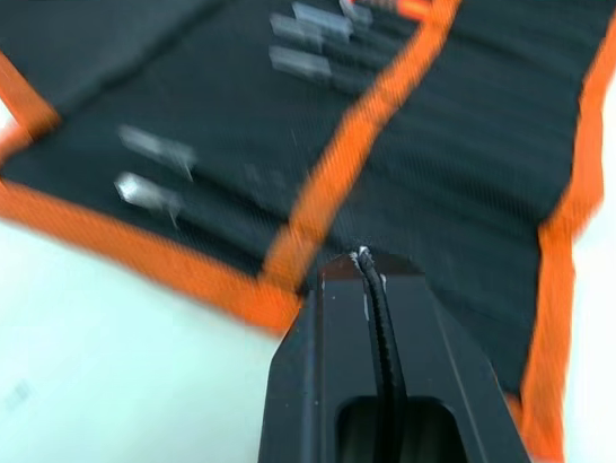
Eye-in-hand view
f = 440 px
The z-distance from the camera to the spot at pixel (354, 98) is 154 mm.
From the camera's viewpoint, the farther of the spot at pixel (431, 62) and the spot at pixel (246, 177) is the spot at pixel (431, 62).
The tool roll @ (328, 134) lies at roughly 142 mm from the camera.
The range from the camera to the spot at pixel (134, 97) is 145 mm.
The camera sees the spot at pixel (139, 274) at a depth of 112 mm.
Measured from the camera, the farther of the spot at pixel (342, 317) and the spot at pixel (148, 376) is the spot at pixel (148, 376).
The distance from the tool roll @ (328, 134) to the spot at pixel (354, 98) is 21 mm.
